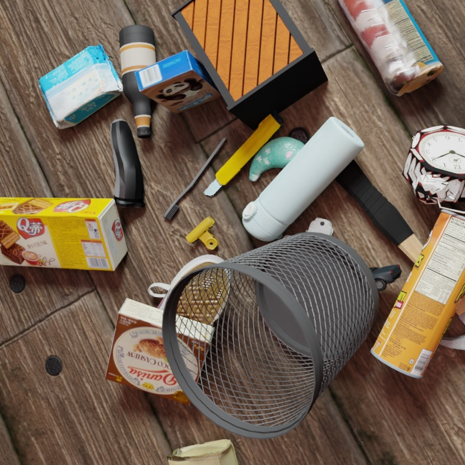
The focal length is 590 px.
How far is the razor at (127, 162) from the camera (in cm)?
100.4
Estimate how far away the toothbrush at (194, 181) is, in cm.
98.0
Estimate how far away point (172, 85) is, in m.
0.901
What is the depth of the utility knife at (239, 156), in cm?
94.3
